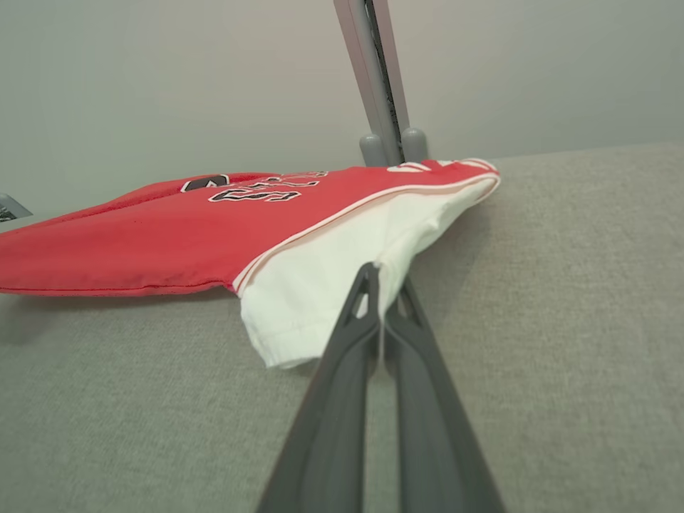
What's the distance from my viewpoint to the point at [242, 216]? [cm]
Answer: 24.5
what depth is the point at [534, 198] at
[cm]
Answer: 22.4
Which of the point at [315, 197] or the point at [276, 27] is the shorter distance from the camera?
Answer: point at [315, 197]
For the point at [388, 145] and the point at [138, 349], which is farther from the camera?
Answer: point at [388, 145]
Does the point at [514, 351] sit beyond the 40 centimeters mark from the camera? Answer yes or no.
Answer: no
